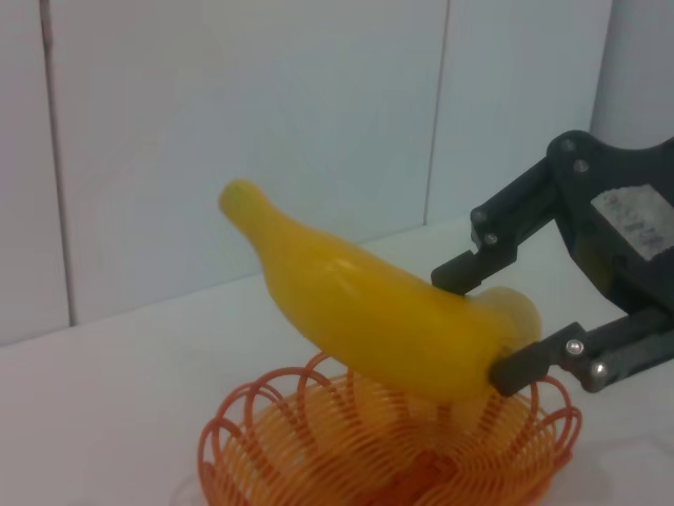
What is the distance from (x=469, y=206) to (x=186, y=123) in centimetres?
39.0

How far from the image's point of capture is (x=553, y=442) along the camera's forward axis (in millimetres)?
278

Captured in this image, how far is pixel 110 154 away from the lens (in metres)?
0.407

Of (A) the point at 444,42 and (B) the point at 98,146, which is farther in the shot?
(A) the point at 444,42

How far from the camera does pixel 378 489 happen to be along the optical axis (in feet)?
0.936

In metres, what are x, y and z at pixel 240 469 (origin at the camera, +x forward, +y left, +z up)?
(0.262, 0.036, -0.087)

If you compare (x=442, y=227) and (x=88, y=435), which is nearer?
(x=88, y=435)

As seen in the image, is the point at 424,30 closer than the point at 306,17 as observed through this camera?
No

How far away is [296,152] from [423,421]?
26.5 cm

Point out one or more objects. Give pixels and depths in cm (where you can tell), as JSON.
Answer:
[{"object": "banana", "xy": [359, 300]}, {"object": "basket", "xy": [316, 464], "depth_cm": 29.0}]

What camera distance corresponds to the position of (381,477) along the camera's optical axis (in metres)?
0.292

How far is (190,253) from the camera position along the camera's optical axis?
1.575 ft

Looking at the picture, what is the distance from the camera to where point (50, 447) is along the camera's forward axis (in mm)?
323

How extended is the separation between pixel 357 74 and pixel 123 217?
228 millimetres

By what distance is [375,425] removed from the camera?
0.316 meters

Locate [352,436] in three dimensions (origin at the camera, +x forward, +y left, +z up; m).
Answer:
(0.307, -0.011, -0.086)

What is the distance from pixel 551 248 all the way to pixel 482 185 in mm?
129

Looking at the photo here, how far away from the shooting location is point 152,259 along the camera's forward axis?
459mm
